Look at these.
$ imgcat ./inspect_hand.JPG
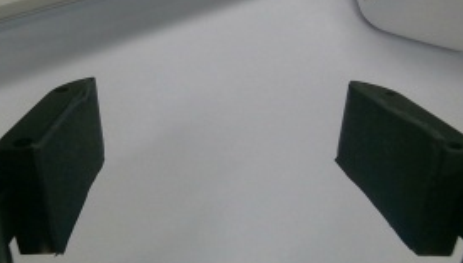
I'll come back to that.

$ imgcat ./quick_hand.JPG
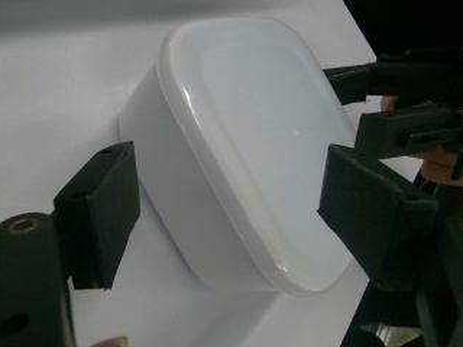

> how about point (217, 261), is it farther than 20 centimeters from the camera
nope
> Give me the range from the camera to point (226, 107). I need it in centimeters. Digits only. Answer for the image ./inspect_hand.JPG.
23.0
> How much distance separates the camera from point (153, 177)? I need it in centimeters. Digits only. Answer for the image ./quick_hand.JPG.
14.5
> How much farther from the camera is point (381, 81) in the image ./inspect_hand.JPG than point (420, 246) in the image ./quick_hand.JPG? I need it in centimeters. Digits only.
21.5
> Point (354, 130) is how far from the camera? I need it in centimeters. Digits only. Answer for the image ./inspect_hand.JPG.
10.8
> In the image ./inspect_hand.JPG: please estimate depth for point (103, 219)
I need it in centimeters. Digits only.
17.2
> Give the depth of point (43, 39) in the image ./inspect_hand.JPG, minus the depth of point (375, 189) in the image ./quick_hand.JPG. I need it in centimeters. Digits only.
12.9
